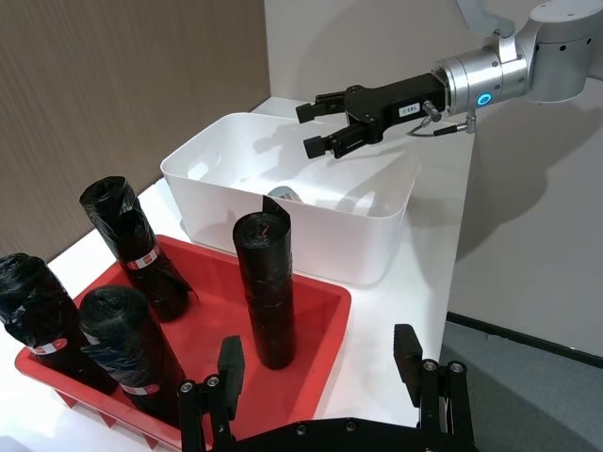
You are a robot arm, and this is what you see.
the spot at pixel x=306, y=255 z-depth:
0.44 m
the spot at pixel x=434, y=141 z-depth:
0.73 m
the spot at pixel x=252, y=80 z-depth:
0.83 m
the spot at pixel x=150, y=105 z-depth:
0.59 m
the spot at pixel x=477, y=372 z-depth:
1.06 m
